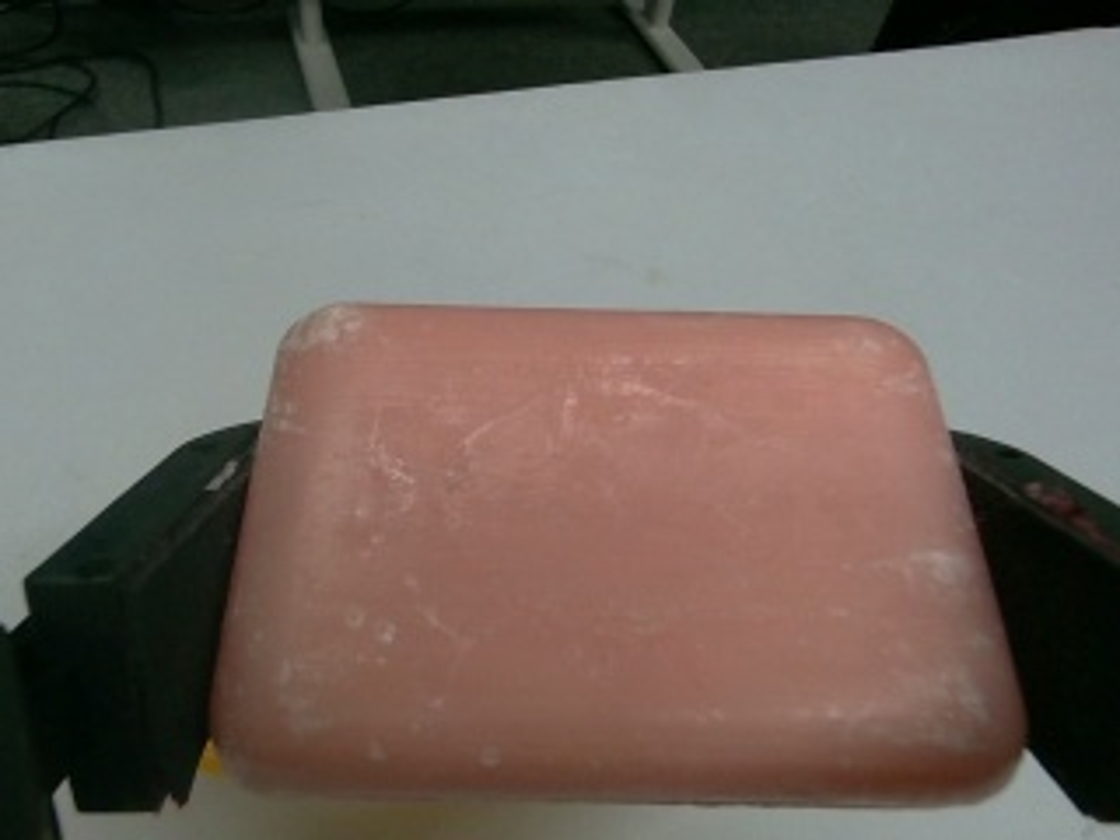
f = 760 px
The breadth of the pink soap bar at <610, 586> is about 0.050m.
